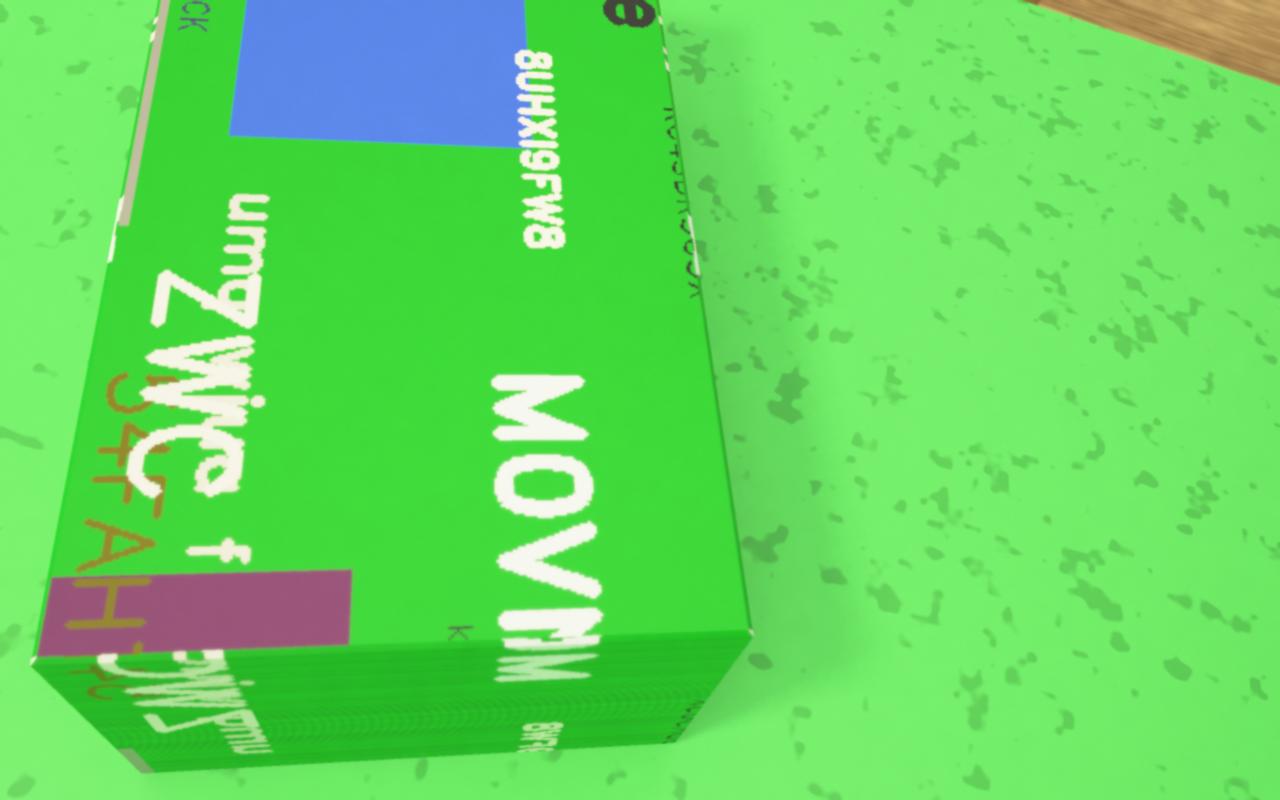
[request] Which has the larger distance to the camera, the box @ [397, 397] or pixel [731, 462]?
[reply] pixel [731, 462]
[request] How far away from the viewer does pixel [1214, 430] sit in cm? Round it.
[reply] 26 centimeters
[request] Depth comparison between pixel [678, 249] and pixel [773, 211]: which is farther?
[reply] pixel [773, 211]
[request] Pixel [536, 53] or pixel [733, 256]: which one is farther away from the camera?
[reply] pixel [733, 256]
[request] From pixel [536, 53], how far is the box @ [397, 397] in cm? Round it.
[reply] 8 centimeters
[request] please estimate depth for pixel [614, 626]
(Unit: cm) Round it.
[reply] 15 centimeters
